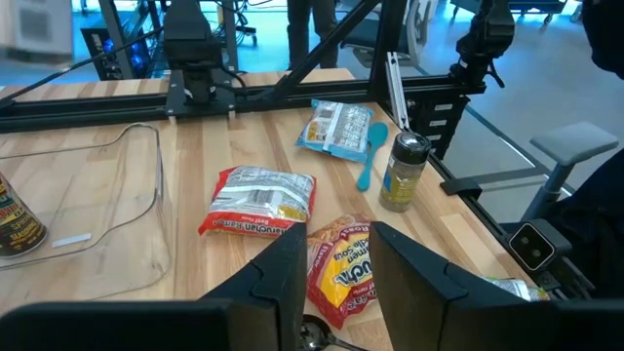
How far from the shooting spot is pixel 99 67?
2.15 metres

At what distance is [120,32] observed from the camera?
165.2 cm

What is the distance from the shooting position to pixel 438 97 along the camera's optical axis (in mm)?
712

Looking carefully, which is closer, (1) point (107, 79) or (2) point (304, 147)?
(2) point (304, 147)

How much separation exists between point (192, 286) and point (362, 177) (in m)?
0.28

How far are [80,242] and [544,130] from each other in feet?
8.90

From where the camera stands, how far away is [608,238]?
1.959 ft

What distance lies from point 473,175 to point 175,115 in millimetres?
1709

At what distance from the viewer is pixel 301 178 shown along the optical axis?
16.98 inches

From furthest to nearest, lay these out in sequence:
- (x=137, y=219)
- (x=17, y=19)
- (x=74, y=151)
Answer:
(x=74, y=151) > (x=137, y=219) > (x=17, y=19)

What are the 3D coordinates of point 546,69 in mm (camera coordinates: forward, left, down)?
(3134, -2336, -1094)

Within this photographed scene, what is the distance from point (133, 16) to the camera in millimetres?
2145

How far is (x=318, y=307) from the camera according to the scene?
306 mm

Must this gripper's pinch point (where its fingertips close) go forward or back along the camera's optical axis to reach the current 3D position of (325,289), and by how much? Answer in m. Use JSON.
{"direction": "forward", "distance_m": 0.191}

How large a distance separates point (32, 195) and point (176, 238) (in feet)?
0.73

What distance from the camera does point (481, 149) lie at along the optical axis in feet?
6.58

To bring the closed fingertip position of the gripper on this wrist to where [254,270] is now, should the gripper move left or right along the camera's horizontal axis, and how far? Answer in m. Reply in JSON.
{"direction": "left", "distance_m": 0.023}

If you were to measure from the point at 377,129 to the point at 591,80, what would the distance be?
3583 mm

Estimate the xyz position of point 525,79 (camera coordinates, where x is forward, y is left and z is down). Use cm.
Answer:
(291.0, -196.7, -92.4)

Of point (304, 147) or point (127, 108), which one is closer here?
point (304, 147)

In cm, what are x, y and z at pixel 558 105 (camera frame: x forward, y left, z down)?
(254.0, -198.9, -59.3)

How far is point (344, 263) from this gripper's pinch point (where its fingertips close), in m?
0.22

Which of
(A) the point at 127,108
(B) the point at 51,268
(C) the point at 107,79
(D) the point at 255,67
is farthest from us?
(D) the point at 255,67

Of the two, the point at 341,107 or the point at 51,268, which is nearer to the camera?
the point at 51,268

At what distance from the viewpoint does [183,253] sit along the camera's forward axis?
1.213 ft

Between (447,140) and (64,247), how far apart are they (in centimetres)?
78.0

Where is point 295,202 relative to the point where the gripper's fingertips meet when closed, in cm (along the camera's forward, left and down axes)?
(28.1, 3.2, 1.0)
